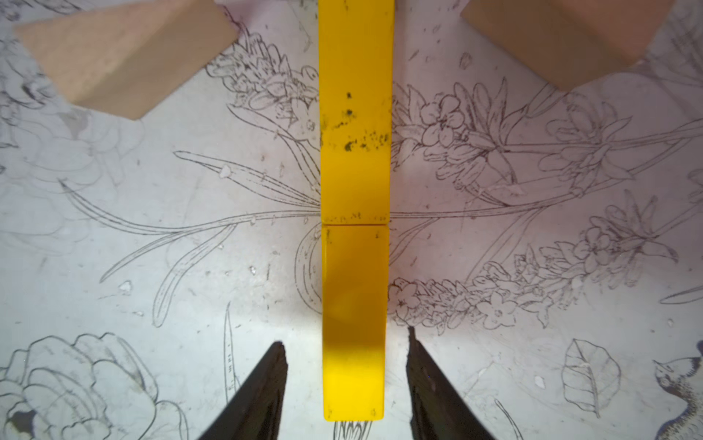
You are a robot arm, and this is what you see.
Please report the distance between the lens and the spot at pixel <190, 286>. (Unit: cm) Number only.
12.5
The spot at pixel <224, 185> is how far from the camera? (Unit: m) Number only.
0.118
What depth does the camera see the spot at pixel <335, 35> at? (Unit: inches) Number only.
3.8
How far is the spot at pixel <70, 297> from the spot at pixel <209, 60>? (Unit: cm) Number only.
13.0
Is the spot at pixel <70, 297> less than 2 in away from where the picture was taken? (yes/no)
No
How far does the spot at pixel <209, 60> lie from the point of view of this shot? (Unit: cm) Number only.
10.8
